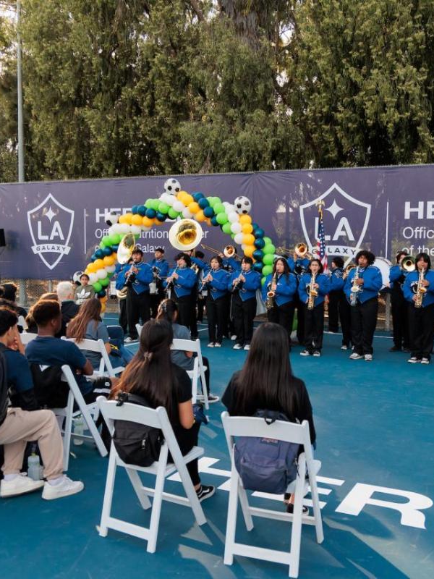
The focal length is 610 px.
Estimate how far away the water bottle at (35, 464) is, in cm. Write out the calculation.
Edge pixels: (35, 452), (34, 479)
Physical size ~ 21.0 cm
Size in pixels = sqrt((35 - 34)**2 + (479 - 452)**2) = 27 px
Distance from the camera = focal length * physical size / size in pixels = 610 * 21.0 / 27 = 474.4 cm
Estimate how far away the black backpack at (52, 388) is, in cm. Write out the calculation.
Edge pixels: (49, 365), (49, 408)
Physical size ~ 32.2 cm
Size in pixels = 408 - 365 = 43 px
Distance from the camera = focal length * physical size / size in pixels = 610 * 32.2 / 43 = 456.8 cm
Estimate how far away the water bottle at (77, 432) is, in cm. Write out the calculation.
Edge pixels: (79, 415), (78, 445)
Physical size ~ 26.0 cm
Size in pixels = sqrt((79 - 78)**2 + (445 - 415)**2) = 30 px
Distance from the camera = focal length * physical size / size in pixels = 610 * 26.0 / 30 = 528.7 cm
